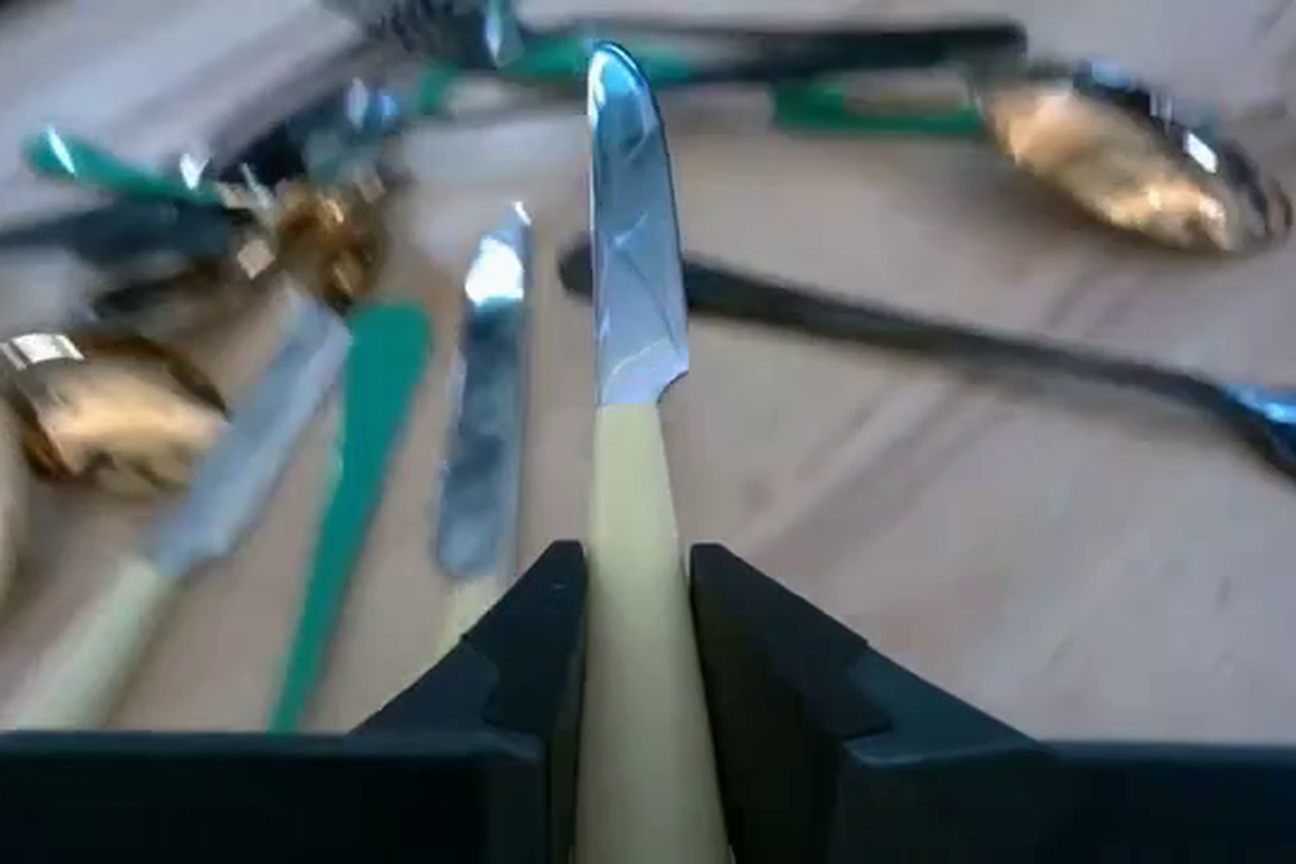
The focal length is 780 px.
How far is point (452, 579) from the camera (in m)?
0.15
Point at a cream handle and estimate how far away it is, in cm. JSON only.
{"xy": [68, 694], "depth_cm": 14.6}
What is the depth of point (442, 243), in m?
0.20
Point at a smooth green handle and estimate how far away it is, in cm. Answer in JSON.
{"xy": [387, 356], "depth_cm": 18.2}
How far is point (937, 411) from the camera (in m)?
0.15
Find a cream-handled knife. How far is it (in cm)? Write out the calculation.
Location: (478, 483)
Edges: (451, 429), (521, 433)
Size in the image = √((521 - 451)² + (433 - 429)²) = 70 px
Physical size ≈ 1.5 cm
Depth = focal length · physical size / size in the image = 780 · 1.5 / 70 = 16.7 cm
